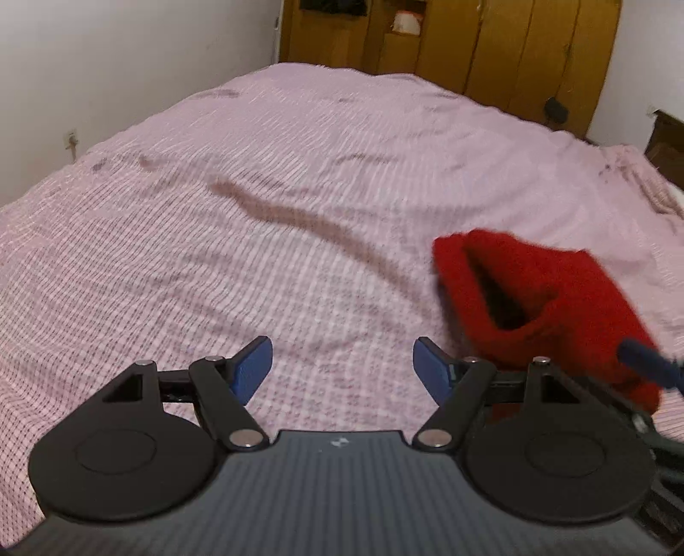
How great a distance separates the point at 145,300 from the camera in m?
0.25

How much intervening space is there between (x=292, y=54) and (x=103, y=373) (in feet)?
12.75

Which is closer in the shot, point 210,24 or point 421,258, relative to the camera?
point 421,258

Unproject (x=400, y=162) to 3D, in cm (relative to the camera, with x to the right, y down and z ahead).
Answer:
(9.8, -17.9, 51.4)

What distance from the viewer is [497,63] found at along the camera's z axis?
6.658 feet

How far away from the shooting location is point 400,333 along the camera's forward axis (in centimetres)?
26.3

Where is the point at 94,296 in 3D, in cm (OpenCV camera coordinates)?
(-23.4, 2.5, 23.5)

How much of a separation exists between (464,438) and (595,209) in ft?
2.42

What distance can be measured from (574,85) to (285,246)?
3.00 metres

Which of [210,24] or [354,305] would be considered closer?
[354,305]

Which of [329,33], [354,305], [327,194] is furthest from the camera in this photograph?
[329,33]

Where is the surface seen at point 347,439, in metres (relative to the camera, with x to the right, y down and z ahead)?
(0.001, 0.036, 0.061)

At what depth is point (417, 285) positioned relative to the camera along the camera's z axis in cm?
29.9

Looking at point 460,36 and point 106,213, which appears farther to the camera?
point 460,36

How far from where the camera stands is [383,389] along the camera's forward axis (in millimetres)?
230

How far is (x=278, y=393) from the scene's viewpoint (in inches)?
8.50

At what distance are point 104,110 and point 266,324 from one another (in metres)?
2.06

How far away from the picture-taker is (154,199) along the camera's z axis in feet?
1.13

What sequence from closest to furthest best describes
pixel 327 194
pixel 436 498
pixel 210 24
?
pixel 436 498, pixel 327 194, pixel 210 24

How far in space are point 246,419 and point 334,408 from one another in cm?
15.8

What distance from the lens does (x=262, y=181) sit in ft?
1.24

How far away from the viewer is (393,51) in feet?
7.96

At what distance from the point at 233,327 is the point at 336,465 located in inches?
8.50
